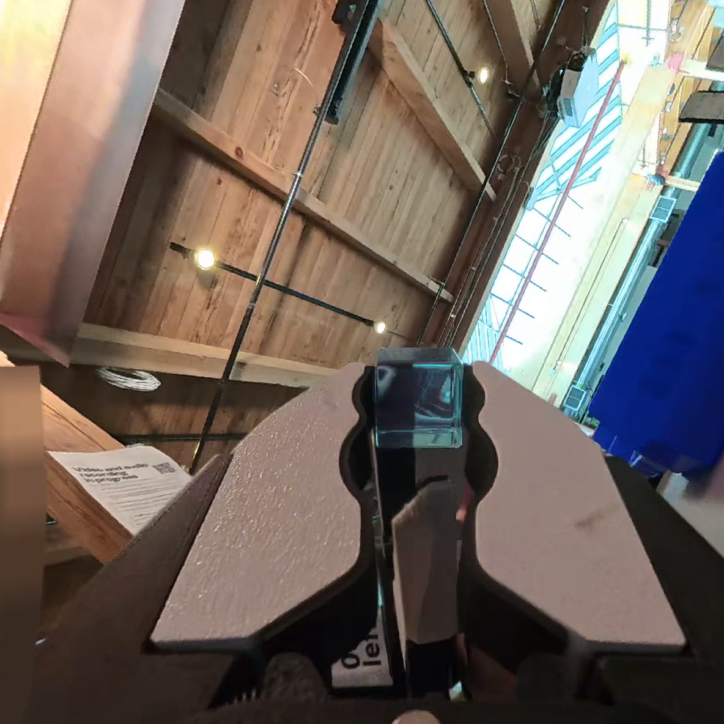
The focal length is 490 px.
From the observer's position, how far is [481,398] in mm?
108

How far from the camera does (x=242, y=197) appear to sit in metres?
3.37

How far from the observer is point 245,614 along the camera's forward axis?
0.07m

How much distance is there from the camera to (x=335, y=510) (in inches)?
3.19

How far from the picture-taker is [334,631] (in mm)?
69

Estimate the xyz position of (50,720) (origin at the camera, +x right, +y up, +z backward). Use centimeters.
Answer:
(-3.4, -4.0, -5.6)

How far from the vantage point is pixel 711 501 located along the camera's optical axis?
0.31m

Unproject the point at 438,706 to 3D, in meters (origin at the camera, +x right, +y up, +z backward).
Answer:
(0.009, -0.037, -0.050)

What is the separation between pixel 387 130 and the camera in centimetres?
423.6

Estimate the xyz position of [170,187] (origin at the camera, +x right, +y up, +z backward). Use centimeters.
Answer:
(-103.4, 95.3, -299.5)

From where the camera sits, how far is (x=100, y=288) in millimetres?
2889

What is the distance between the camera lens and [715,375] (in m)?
0.36
